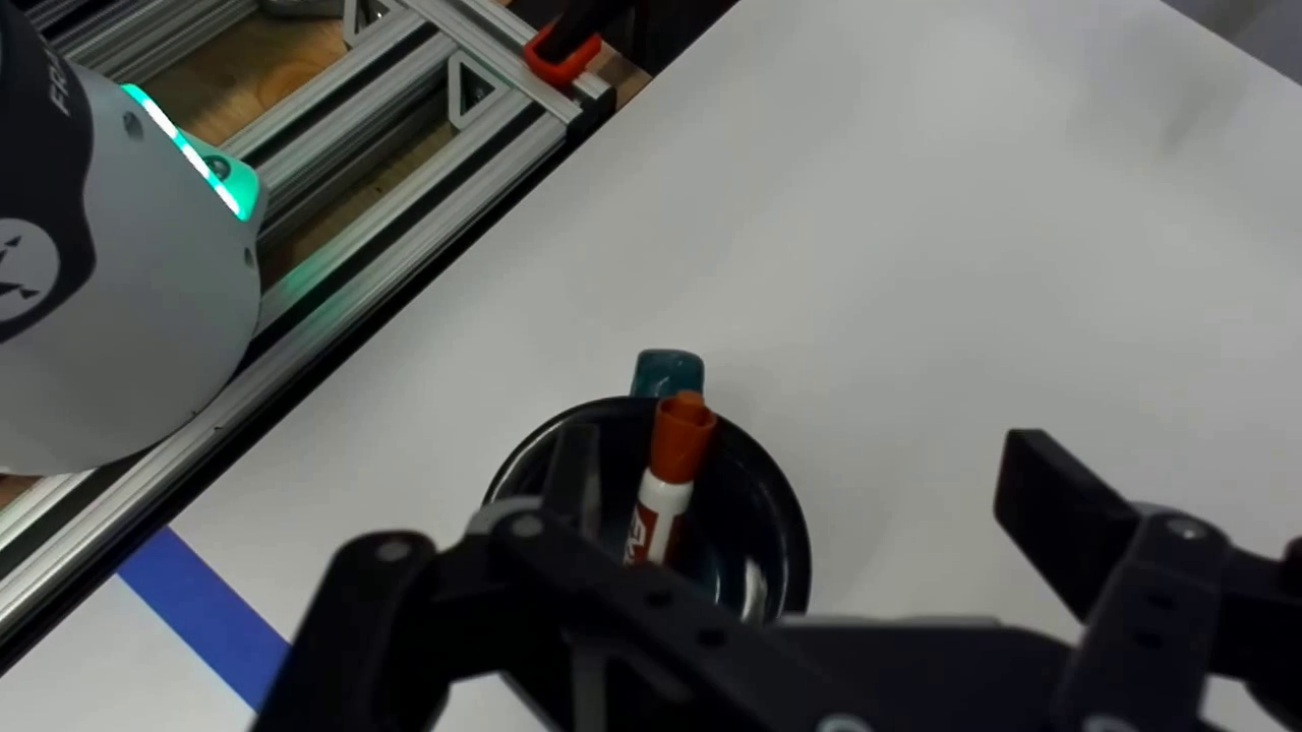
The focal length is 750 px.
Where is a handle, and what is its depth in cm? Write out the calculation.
Location: (666, 373)
Edges: (634, 373), (704, 373)
Apparent size = 704 − 634 = 70 px
Physical size ≈ 2.5 cm
Depth = focal length × physical size / apparent size = 750 × 2.5 / 70 = 26.8 cm
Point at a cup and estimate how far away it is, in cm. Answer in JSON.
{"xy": [748, 498], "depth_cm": 24.0}
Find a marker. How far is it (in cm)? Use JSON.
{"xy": [666, 483], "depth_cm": 23.0}
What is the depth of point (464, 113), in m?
0.383
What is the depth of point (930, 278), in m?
0.385
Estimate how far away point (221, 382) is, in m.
0.315
